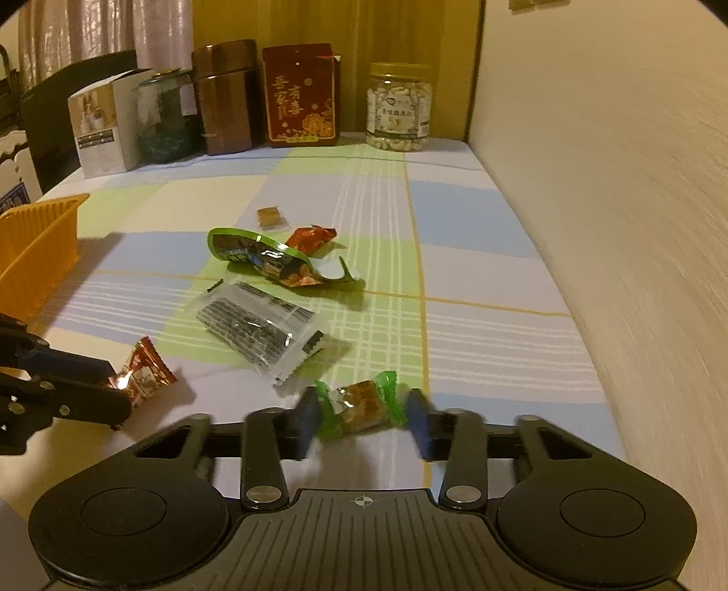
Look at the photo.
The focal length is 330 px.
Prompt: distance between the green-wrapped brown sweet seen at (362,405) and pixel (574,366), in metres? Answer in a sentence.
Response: From the green-wrapped brown sweet seen at (362,405) to pixel (574,366) it is 0.142 metres.

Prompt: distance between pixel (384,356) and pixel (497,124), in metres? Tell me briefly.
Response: From pixel (384,356) to pixel (497,124) it is 0.389 metres.

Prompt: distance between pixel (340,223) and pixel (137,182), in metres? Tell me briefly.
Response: From pixel (340,223) to pixel (137,182) it is 0.383 metres.

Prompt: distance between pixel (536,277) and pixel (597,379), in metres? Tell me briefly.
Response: From pixel (536,277) to pixel (597,379) it is 0.105 metres.

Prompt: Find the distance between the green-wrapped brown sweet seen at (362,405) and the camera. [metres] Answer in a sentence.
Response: From where the picture was taken, the green-wrapped brown sweet seen at (362,405) is about 0.156 metres away.

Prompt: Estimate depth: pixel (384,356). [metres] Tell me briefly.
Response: The camera sees pixel (384,356) at a depth of 0.196 metres.

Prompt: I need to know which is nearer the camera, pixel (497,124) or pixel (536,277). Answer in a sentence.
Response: Looking at pixel (497,124) and pixel (536,277), the camera sits closer to pixel (536,277).

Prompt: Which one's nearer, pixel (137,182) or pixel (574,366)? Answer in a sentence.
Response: In the comparison between pixel (137,182) and pixel (574,366), the closer to the camera is pixel (574,366).

